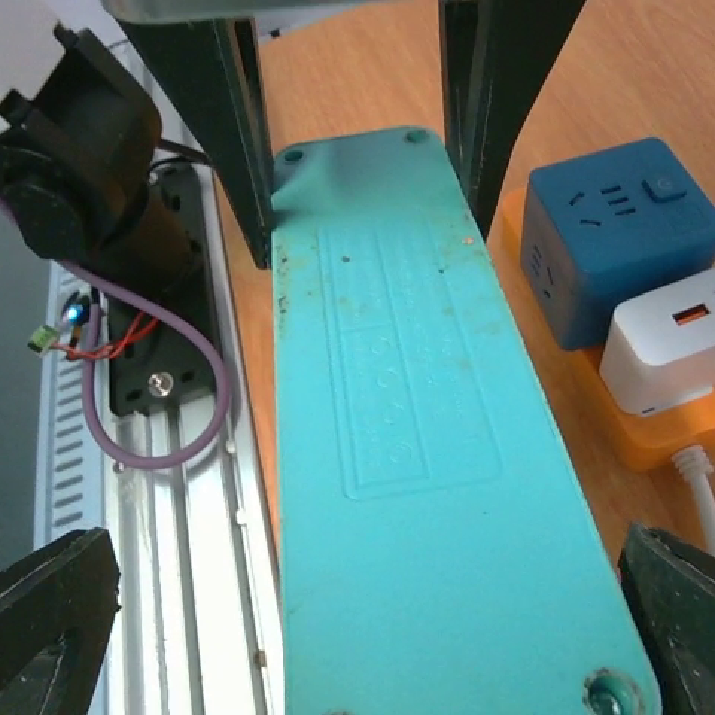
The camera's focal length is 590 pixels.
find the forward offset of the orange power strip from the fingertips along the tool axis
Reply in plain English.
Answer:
Projected onto the approach axis, the distance from the fingertips to the orange power strip comes to 13.9 centimeters.
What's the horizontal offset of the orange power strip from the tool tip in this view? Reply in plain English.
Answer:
Seen from the wrist camera, the orange power strip is offset from the fingertips by 12.6 centimeters to the right.
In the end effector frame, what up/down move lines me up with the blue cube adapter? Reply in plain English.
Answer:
In the gripper's frame, the blue cube adapter sits relative to its pointing line, up or down, at 1.5 centimeters up.
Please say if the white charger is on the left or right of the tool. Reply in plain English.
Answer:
Relative to my fingers, the white charger is on my right.
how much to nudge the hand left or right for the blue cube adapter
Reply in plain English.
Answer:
The lateral move that lines the hand up with the blue cube adapter is 9.6 centimeters to the right.
